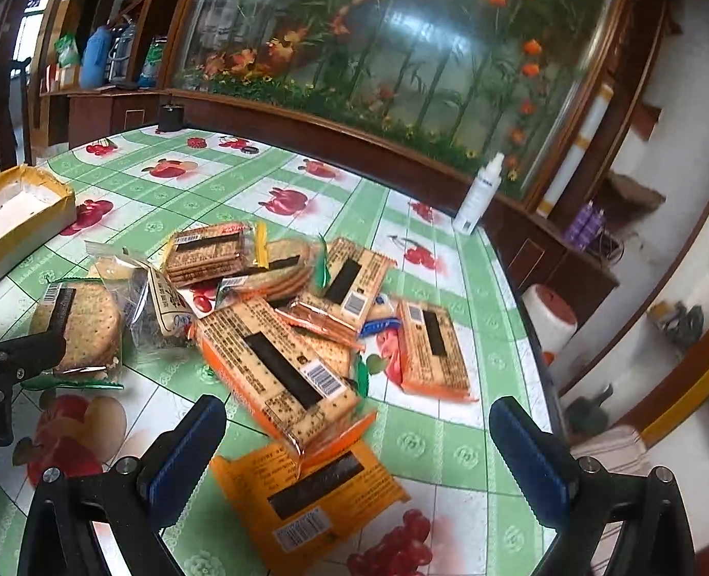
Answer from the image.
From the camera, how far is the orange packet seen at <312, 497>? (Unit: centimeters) 14 cm
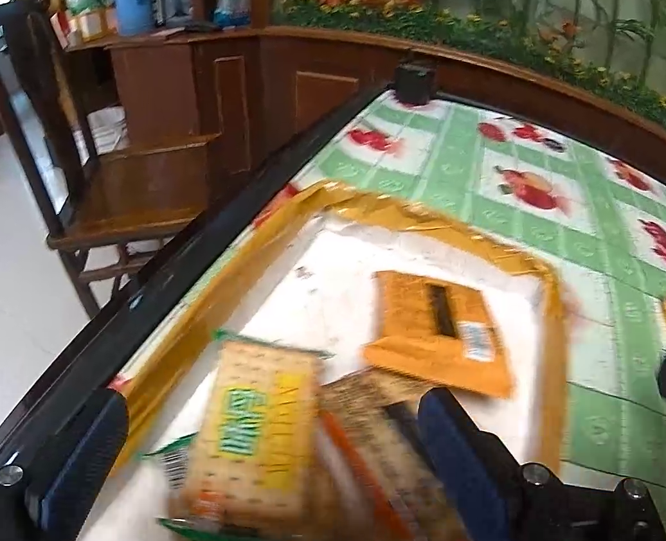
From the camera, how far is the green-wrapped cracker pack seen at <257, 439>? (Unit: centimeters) 14 cm
